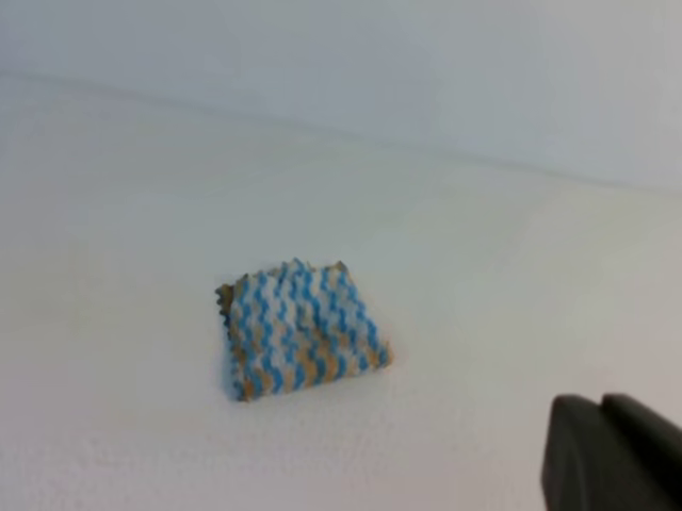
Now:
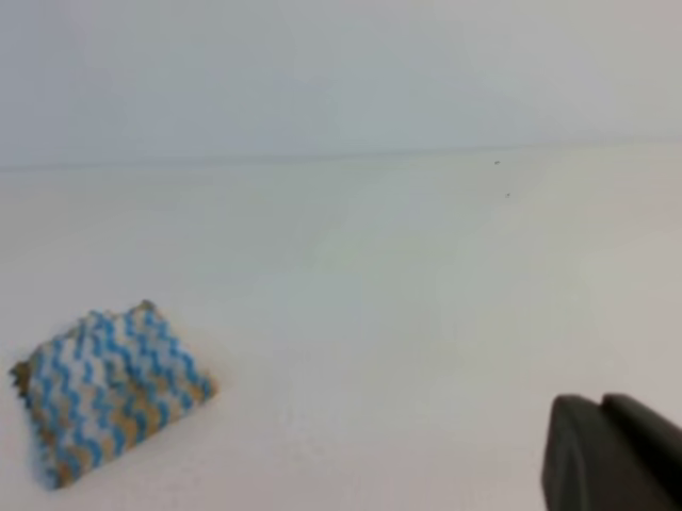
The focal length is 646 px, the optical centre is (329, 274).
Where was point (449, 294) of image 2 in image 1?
[637, 340]
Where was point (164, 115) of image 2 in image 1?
[394, 98]
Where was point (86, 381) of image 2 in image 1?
[280, 318]
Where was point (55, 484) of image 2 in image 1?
[239, 397]
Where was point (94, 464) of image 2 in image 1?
[274, 390]
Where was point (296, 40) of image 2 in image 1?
[545, 53]
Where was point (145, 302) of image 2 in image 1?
[340, 264]
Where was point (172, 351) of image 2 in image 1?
[358, 314]
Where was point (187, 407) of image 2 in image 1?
[362, 368]
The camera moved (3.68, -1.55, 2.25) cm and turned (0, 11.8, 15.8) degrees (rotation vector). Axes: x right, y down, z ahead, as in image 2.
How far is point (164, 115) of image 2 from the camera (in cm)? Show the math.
Same point in image 1: (394, 98)
Lens distortion: small
Without the rotation = (394, 98) rotated by (0, -11.8, -15.8) degrees = (211, 104)
Shift in x = 211 − 164 = 47 px
Pixels from centre = 211 − 329 = -118 px
Depth = (focal length × move right − pixels from centre × move ahead) / shift = (646 × 3.68 − (-118) × 2.25) / 47 = (2377.28 − (-265.5)) / 47 = 2642.78 / 47 = 56.2 cm
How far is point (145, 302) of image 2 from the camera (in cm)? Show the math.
Same point in image 1: (340, 264)
Lens distortion: small
Without the rotation = (340, 264) rotated by (0, -11.8, -15.8) degrees = (204, 280)
Shift in x = 204 − 145 = 59 px
Pixels from centre = 204 − 329 = -125 px
Depth = (focal length × move right − pixels from centre × move ahead) / shift = (646 × 3.68 − (-125) × 2.25) / 59 = (2377.28 − (-281.25)) / 59 = 2658.53 / 59 = 45.1 cm
